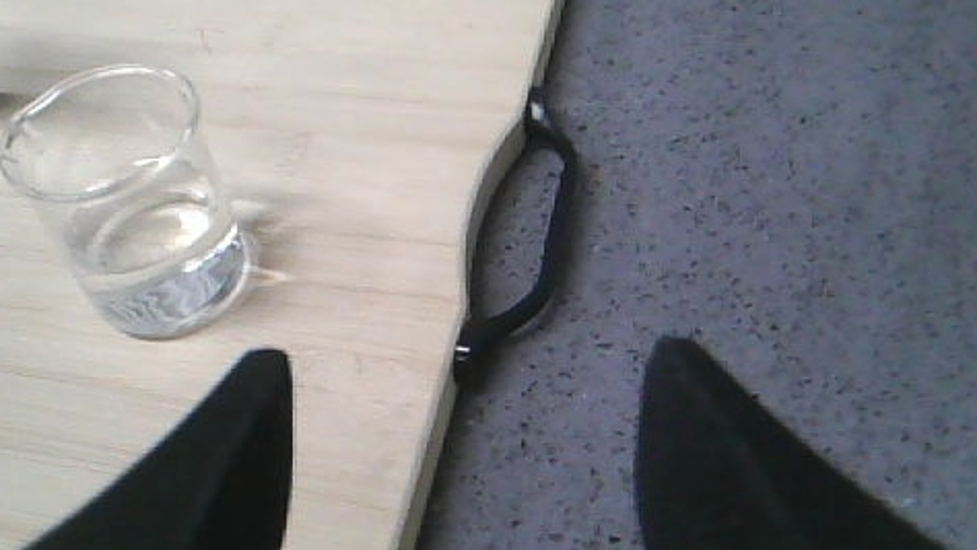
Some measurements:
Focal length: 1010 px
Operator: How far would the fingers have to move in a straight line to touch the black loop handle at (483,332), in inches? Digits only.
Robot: 6.2
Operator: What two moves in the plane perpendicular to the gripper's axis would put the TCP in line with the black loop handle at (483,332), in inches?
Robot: 0.1 right, 2.9 down
